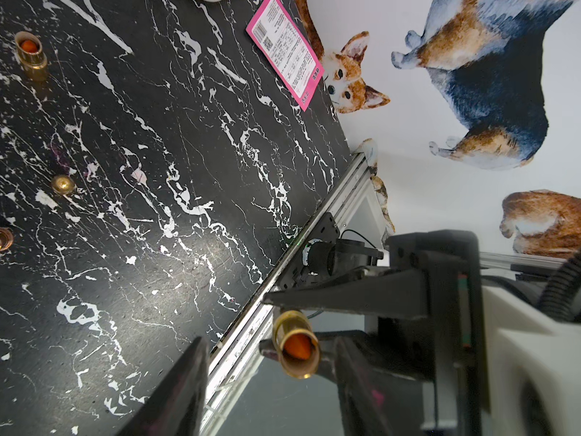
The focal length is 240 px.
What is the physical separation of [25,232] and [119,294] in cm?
10.9

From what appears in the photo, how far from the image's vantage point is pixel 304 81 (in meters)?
0.482

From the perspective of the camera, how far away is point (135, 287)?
29.7 centimetres

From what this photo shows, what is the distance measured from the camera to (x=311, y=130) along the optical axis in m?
0.506

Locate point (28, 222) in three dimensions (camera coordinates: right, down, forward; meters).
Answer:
(-0.263, 0.005, 0.227)

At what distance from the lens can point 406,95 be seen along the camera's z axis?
50.7cm

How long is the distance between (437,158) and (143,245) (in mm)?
587

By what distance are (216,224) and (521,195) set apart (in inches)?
22.90

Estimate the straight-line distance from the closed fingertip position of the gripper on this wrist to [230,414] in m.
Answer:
0.406

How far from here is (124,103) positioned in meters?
0.278

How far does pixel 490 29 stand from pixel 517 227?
37.0cm

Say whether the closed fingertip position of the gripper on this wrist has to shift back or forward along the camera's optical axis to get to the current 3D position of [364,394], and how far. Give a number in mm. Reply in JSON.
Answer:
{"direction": "back", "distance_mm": 25}

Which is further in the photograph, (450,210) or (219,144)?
(450,210)

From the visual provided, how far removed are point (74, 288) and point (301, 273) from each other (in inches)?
13.76

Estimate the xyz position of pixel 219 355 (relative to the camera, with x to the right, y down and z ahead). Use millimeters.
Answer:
(-114, 204, 383)

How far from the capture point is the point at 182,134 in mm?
327

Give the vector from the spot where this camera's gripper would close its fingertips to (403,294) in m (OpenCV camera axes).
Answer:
(0.058, -0.016, 0.020)

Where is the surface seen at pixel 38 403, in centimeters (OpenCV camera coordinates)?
(-26.2, 18.0, 23.9)

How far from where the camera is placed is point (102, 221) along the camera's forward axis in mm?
269

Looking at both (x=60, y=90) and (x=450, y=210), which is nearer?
(x=60, y=90)

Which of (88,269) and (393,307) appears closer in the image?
(393,307)

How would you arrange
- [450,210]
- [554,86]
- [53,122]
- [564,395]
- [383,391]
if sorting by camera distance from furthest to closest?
[450,210] → [554,86] → [53,122] → [383,391] → [564,395]

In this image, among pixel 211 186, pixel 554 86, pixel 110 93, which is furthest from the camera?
pixel 554 86

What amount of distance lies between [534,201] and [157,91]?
26.76 inches

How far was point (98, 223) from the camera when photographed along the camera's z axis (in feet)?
0.874

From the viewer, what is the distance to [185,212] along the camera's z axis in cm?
33.5

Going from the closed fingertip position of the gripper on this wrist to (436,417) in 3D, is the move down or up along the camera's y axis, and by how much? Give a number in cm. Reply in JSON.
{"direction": "down", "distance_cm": 2.8}
